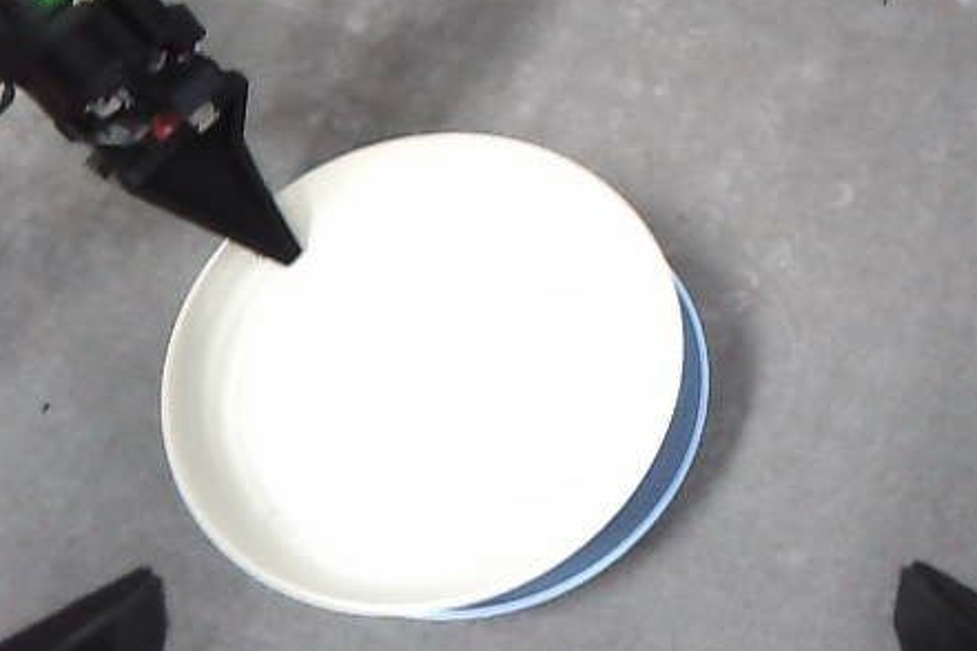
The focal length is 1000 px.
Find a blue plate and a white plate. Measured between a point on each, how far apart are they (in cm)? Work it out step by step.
Blue plate: pixel (667, 472), depth: about 38.2 cm
White plate: pixel (410, 415), depth: about 41.3 cm
Difference in the image plane: about 10.4 cm
Depth difference = 41.3 - 38.2 = 3.1 cm
Straight-line distance = sqrt(difference in the image plane^2 + depth difference^2) = sqrt(10.4^2 + 3.1^2) = 10.9 cm
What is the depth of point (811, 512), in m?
0.389
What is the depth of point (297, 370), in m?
0.422
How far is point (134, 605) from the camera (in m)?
0.114
